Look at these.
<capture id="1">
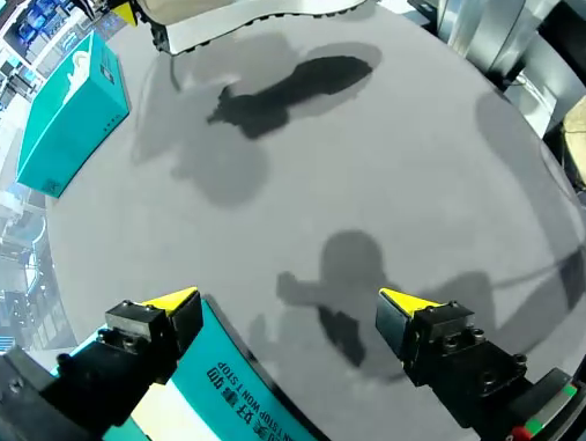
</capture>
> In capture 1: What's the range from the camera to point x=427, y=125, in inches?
About 12 in
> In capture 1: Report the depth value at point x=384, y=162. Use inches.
About 12 in
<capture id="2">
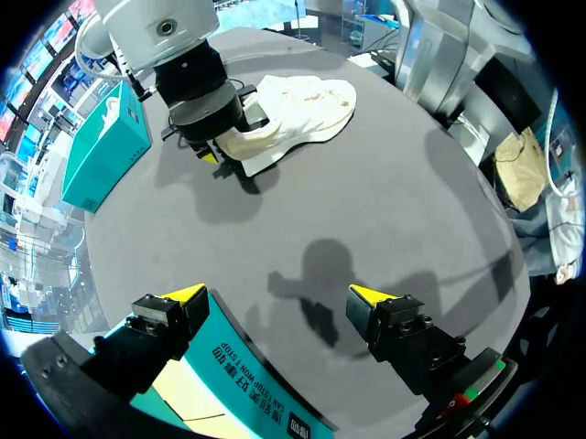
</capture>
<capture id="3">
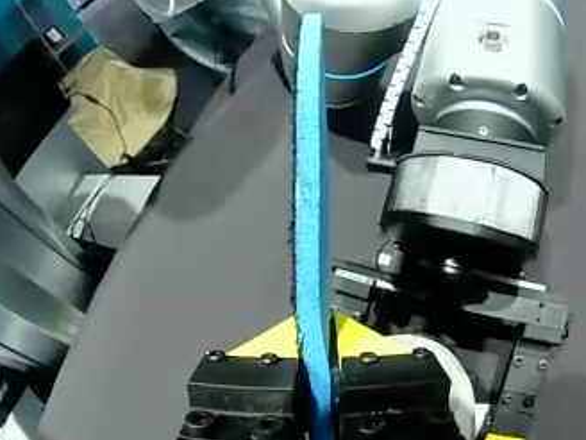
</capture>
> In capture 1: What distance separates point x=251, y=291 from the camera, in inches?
About 11 in
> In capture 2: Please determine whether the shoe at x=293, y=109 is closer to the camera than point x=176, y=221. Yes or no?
Yes
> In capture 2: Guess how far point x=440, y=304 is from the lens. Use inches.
About 9 in
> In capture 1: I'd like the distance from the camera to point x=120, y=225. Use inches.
About 13 in
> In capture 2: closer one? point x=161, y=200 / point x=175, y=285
Point x=175, y=285
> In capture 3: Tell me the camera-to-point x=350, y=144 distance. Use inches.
About 14 in
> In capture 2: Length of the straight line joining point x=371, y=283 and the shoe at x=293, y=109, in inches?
About 12 in
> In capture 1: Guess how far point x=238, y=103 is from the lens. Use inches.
About 14 in
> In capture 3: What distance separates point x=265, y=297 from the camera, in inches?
About 12 in
